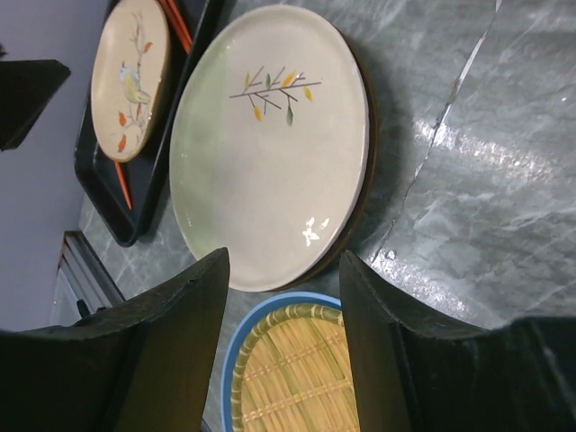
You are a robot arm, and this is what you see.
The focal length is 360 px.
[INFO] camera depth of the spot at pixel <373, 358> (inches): 3.2
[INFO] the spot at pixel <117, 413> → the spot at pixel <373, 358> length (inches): 2.1
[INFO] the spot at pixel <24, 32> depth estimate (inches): 18.4
